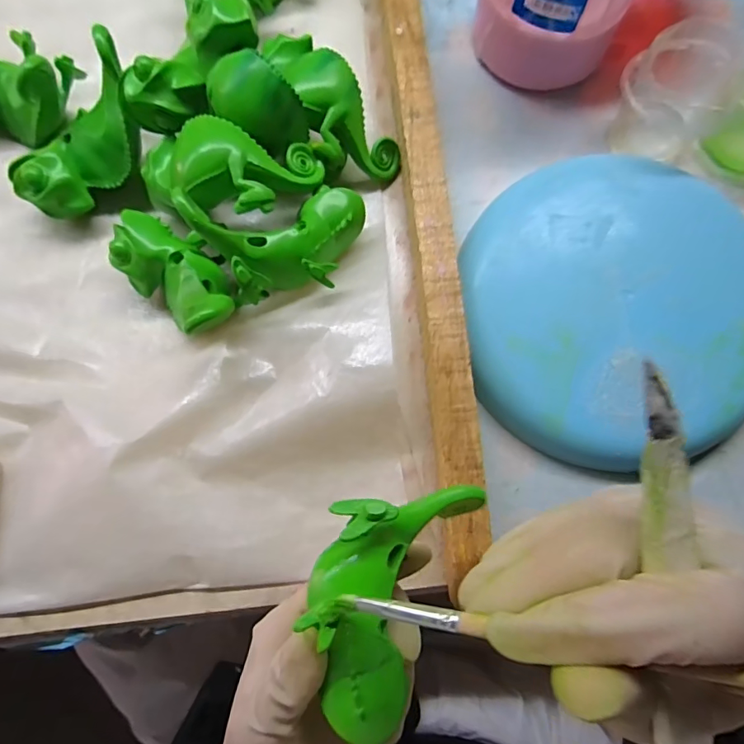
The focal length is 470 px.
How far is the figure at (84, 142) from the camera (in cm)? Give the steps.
Opposite edges: (112, 39), (18, 196)
Actual span ≈ 10.0 cm
Apparent span = √((112 − 18)² + (196 − 39)²) = 183 px
Distance = focal length × actual span ÷ apparent span = 470 × 10.0 ÷ 183 = 25.7 cm
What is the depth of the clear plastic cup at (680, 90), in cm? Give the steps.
Opposite edges: (705, 16), (637, 156)
Actual span ≈ 9.2 cm
Apparent span = √((705 − 637)² + (156 − 16)²) = 156 px
Distance = focal length × actual span ÷ apparent span = 470 × 9.2 ÷ 156 = 27.7 cm
